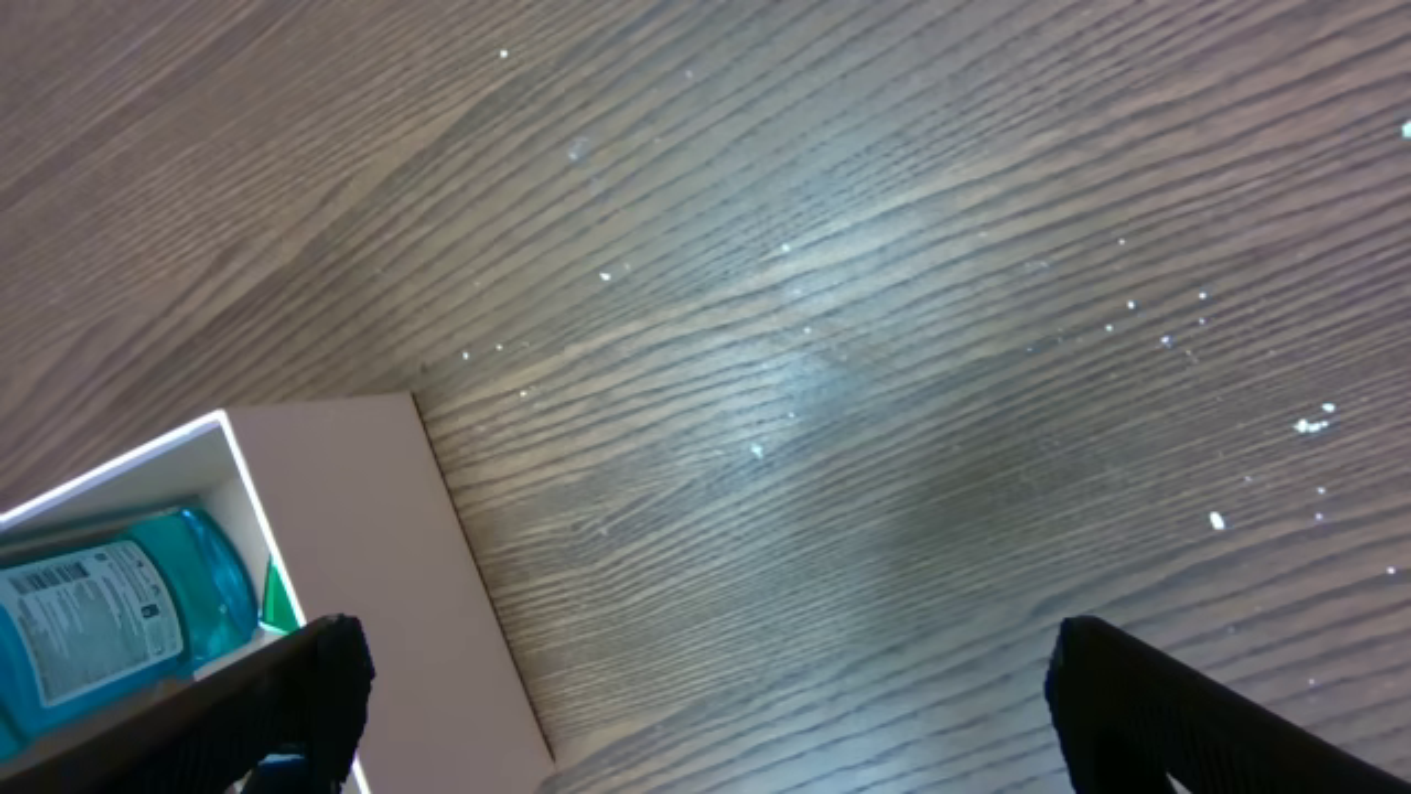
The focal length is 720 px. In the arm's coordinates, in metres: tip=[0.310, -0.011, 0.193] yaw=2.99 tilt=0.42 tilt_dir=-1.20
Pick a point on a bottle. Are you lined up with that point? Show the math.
Bottle: pixel (124, 609)
Where the gripper would land: (809, 449)
Error right in the image ≈ -0.285 m
Error up in the image ≈ -0.073 m
Image right, in the arm's axes = (cos(yaw), sin(yaw)) = (cos(2.99), sin(2.99)) = (-0.989, 0.151)
Image up, in the arm's axes = (-sin(yaw), cos(yaw)) = (-0.151, -0.989)
Move = error right * image right + error up * image up = -0.285 * (-0.989, 0.151) + (-0.073) * (-0.151, -0.989) = (0.293, 0.029) m
Goal = tip + move = (0.310, -0.011) + (0.293, 0.029) = (0.603, 0.018) m
Distance to move = sqrt(0.293^2 + 0.029^2) = 0.294 m
Lined up (within 0.02 m)? 0.294 >= 0.02, so no
